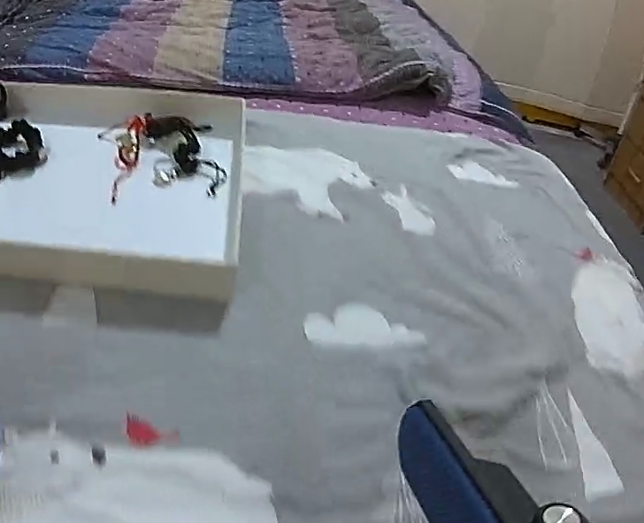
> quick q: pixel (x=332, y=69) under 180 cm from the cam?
Yes
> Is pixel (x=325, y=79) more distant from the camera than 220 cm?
No
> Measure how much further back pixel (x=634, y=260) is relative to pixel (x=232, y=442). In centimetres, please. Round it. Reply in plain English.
The range offset of pixel (x=634, y=260) beyond pixel (x=232, y=442) is 167 cm.
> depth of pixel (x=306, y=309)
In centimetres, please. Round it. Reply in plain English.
Pixel (x=306, y=309) is at a depth of 37 cm.
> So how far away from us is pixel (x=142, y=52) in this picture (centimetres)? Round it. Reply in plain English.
Pixel (x=142, y=52) lies at roughly 116 cm from the camera.
